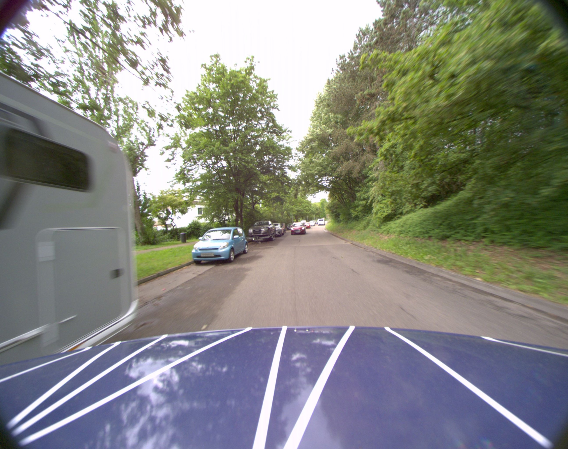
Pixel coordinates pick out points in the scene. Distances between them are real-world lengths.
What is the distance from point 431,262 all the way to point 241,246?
7758 millimetres

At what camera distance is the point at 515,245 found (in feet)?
16.7

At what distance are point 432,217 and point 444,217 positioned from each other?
65 centimetres

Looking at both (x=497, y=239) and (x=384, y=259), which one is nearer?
(x=497, y=239)

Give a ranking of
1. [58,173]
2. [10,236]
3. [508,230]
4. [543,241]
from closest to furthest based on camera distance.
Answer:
[10,236]
[58,173]
[543,241]
[508,230]

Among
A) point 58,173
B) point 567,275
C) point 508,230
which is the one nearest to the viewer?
point 58,173

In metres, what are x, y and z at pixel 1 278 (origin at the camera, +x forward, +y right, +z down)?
(1.49, -2.11, 0.39)

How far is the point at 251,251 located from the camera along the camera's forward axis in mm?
12540

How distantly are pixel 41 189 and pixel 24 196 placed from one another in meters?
0.14

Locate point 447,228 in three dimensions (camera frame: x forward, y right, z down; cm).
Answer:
(749, 609, 6)

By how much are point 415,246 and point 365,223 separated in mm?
8181

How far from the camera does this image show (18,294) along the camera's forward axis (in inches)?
62.1

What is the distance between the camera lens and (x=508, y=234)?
214 inches

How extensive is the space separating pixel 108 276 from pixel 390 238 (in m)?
11.8

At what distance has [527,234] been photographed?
4874 mm

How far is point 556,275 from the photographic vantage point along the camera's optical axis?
157 inches

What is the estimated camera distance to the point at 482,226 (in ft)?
16.8

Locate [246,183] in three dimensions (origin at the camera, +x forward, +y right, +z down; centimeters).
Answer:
(1865, -359, -408)

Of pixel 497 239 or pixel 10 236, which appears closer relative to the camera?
pixel 10 236

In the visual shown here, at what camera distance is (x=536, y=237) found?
188 inches

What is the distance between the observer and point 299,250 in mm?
12183

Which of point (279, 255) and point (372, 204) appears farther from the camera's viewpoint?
point (372, 204)

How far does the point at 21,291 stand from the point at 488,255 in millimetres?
8637
